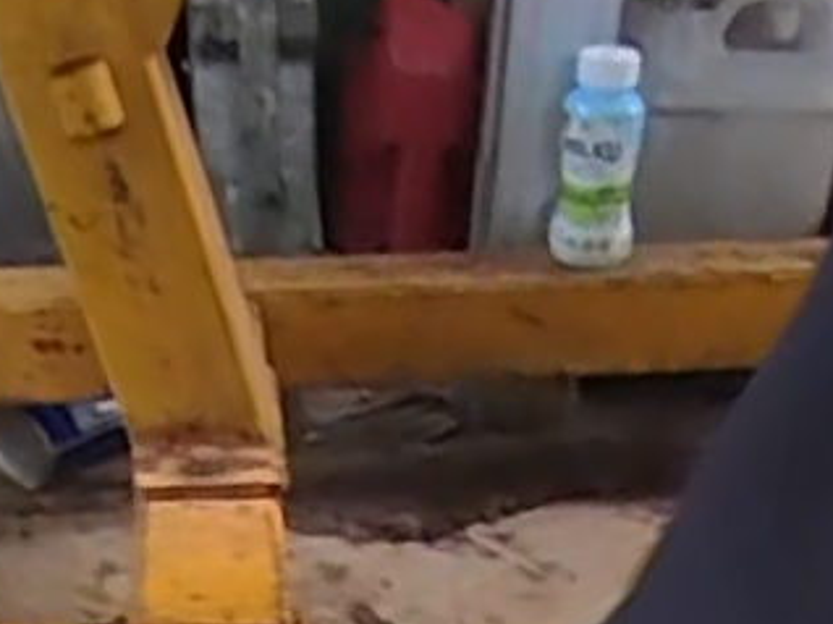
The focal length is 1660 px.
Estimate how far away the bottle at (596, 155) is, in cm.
113.7
